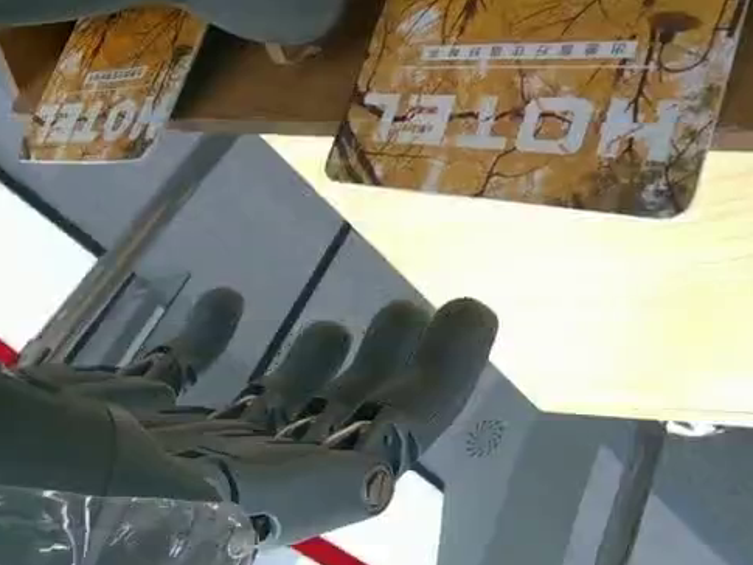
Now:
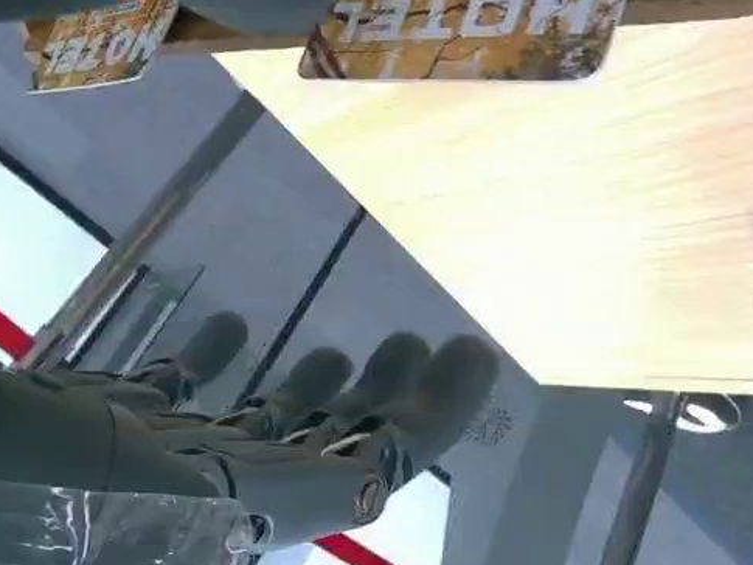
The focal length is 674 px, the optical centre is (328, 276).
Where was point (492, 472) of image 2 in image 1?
[486, 480]
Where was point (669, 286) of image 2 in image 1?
[681, 321]
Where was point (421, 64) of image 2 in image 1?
[471, 178]
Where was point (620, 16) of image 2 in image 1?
[710, 143]
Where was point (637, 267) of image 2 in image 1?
[647, 302]
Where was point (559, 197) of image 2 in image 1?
[569, 232]
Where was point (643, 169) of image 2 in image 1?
hidden
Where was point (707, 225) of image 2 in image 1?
[723, 264]
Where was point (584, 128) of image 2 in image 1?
hidden
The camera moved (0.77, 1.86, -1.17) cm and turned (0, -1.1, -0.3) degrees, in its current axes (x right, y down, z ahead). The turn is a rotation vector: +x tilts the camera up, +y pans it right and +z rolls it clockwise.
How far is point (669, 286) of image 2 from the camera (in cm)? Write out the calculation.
Same point in image 1: (681, 321)
Lens distortion: small
Without the rotation = (681, 321) rotated by (0, 1.1, 0.3) degrees = (697, 323)
Parallax in y = 323 - 286 = 37 px
Pixels from centre = 323 - 276 = 47 px
Depth = (focal length * move down - pixels from centre * move ahead) / parallax = (674 * 1.86 - 47 * (-1.17)) / 37 = (1253.64 - (-54.99)) / 37 = 1308.63 / 37 = 35.4 cm
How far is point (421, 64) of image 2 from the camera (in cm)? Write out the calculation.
Same point in image 1: (471, 178)
Lens distortion: small
Without the rotation = (471, 178) rotated by (0, 1.1, 0.3) degrees = (485, 178)
Parallax in y = 178 - 64 = 114 px
Pixels from centre = 178 - 276 = -98 px
Depth = (focal length * move down - pixels from centre * move ahead) / parallax = (674 * 1.86 - (-98) * (-1.17)) / 114 = (1253.64 - 114.66) / 114 = 1138.98 / 114 = 10.0 cm
